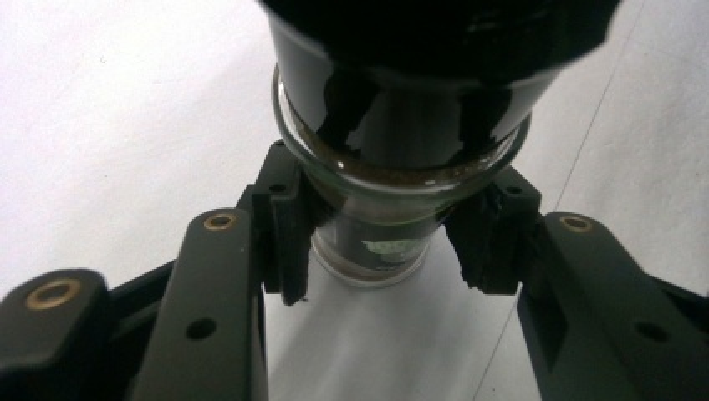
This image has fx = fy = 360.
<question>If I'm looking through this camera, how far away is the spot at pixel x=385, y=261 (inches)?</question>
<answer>3.5 inches, roughly.</answer>
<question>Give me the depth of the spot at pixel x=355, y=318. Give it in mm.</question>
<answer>About 118 millimeters.</answer>
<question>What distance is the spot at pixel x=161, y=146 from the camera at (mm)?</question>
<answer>Somewhere near 142 millimeters.</answer>
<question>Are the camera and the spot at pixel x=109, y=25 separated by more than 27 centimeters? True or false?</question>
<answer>False</answer>
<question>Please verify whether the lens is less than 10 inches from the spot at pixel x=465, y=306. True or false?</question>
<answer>True</answer>
